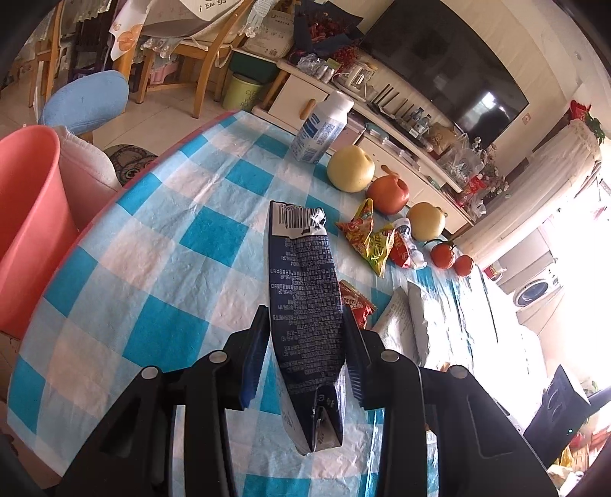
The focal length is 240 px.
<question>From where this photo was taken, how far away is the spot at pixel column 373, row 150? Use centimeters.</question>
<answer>128.1</answer>
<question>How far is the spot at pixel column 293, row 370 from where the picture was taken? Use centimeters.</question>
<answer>9.3</answer>
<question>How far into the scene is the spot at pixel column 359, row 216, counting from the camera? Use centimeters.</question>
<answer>31.8</answer>
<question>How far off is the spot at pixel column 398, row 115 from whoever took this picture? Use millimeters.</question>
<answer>1353</answer>
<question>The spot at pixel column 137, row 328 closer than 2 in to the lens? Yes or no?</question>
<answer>No.</answer>
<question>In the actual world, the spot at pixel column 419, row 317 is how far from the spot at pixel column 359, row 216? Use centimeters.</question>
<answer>15.8</answer>
